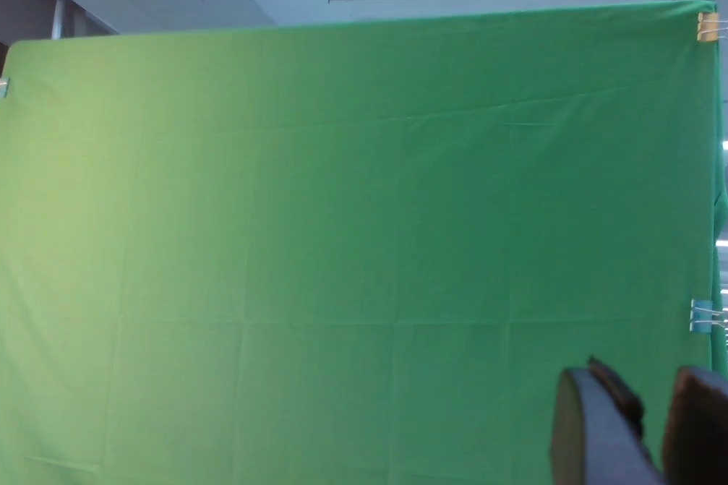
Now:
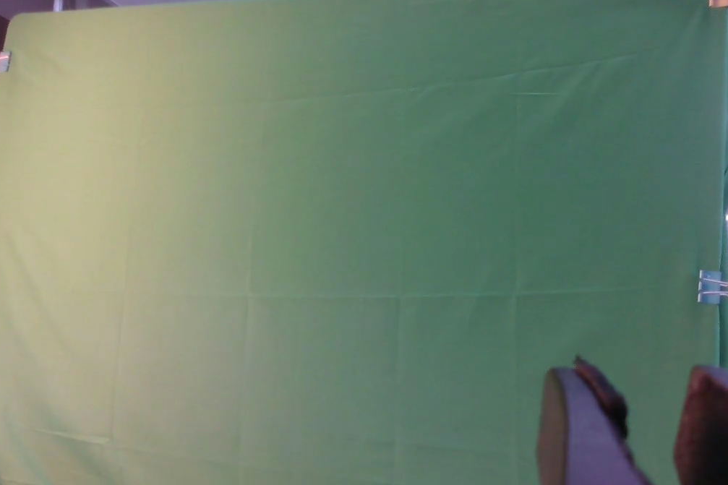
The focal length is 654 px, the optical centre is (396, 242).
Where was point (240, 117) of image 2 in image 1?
[237, 144]
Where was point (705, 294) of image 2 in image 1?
[697, 323]
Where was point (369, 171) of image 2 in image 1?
[365, 199]
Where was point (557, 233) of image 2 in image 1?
[550, 261]
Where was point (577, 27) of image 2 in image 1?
[569, 60]
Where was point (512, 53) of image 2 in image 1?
[506, 84]
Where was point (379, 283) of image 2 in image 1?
[373, 310]
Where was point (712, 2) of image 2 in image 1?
[700, 36]
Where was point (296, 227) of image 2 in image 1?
[291, 253]
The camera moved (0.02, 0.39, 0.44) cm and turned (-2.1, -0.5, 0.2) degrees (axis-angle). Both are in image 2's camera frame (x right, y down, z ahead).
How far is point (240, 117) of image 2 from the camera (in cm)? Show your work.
In image 1: (237, 144)
Lens distortion: small
Corrected for the turn = (237, 144) rotated by (2.1, 0.5, -0.2) degrees = (242, 120)
Parallax in y = 120 − 117 = 3 px, too small to triangulate
Depth ≈ 81.1 cm
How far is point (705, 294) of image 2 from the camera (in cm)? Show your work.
In image 1: (697, 323)
Lens distortion: small
Corrected for the turn = (697, 323) rotated by (2.1, 0.5, -0.2) degrees = (703, 298)
Parallax in y = 298 − 294 = 4 px, too small to triangulate
Depth ≈ 62.0 cm
